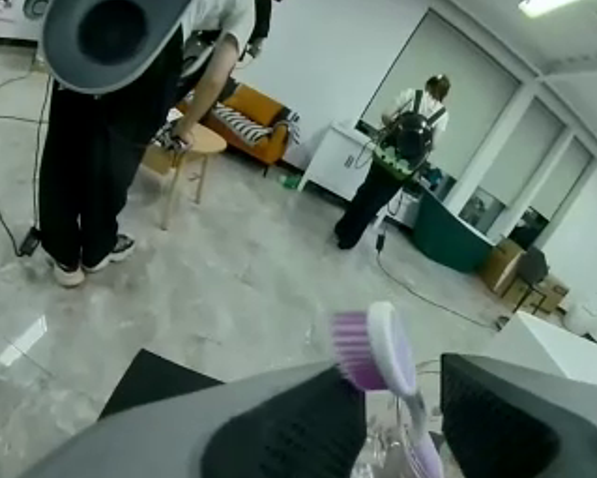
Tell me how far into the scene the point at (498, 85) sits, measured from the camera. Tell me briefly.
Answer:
Its depth is about 2.66 m.
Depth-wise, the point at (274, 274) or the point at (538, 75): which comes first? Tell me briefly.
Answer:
Should be the point at (274, 274).
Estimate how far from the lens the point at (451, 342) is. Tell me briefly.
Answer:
Approximately 1.71 m.
